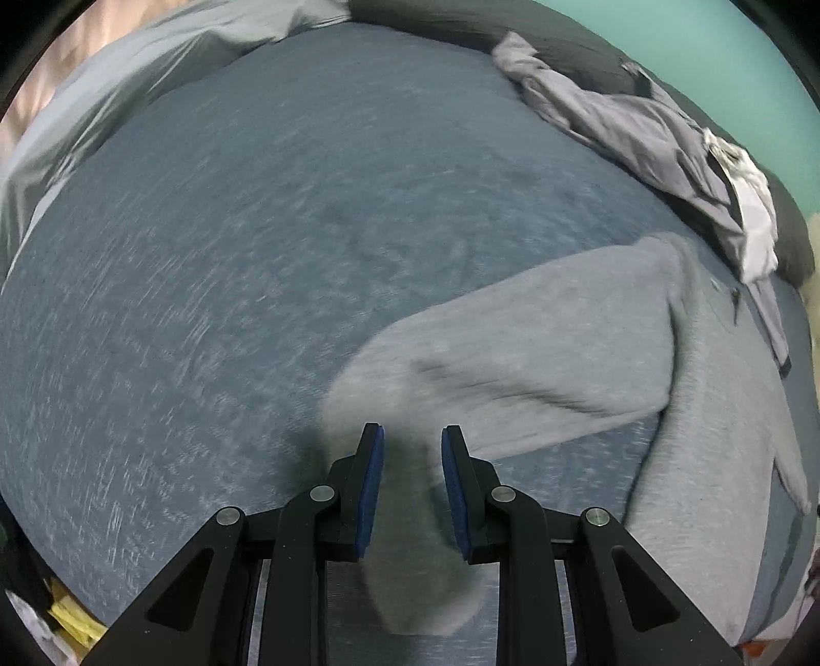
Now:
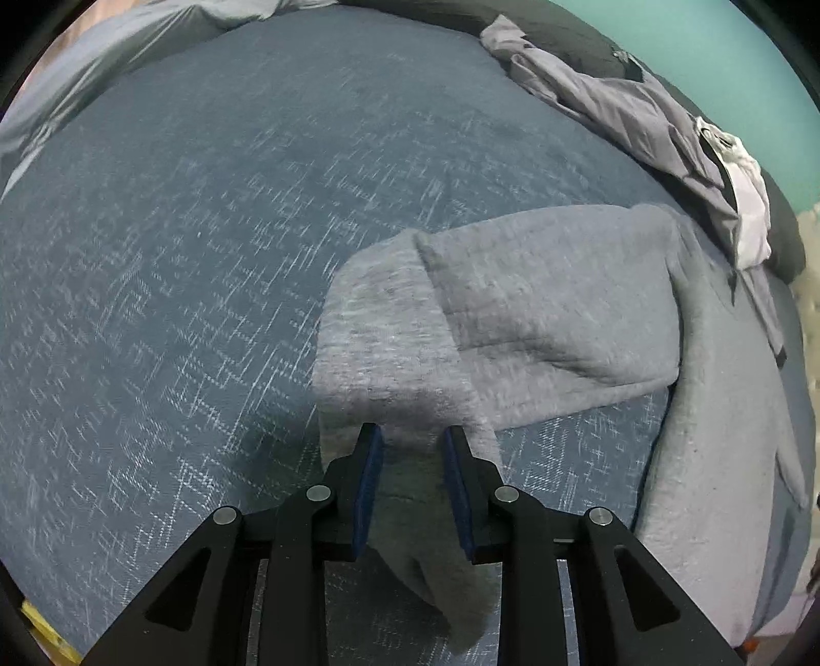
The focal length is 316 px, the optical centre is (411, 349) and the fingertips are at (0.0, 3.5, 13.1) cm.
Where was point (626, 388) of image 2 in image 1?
[617, 418]
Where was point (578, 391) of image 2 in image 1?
[574, 423]
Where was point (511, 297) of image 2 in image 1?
[518, 350]
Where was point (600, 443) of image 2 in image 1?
[592, 463]
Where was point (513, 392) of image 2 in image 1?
[519, 428]
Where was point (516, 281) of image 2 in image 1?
[524, 334]
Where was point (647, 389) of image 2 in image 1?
[637, 416]
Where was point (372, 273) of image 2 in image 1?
[401, 337]
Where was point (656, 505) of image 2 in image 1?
[640, 515]
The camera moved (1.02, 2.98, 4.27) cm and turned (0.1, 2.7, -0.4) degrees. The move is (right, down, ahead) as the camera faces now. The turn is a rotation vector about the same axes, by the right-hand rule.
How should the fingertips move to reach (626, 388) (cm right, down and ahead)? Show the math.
In image 1: (617, 418)
Lens distortion: too large to triangulate
Estimated depth: about 15.3 cm
Right of the camera: about 12.6 cm
Down from the camera: about 2.3 cm
Offset = (right, down, depth) - fingertips = (12.6, 2.3, 15.3) - (0.0, 3.5, 13.1) = (12.6, -1.2, 2.2) cm
Between the fingers? no
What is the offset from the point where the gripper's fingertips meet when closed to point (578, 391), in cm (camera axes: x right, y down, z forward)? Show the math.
In image 1: (574, 423)
Lens distortion: too large to triangulate
Estimated depth: about 14.7 cm
Right of the camera: about 8.7 cm
Down from the camera: about 2.2 cm
Offset = (right, down, depth) - fingertips = (8.7, 2.2, 14.7) - (0.0, 3.5, 13.1) = (8.7, -1.3, 1.6) cm
Between the fingers? no
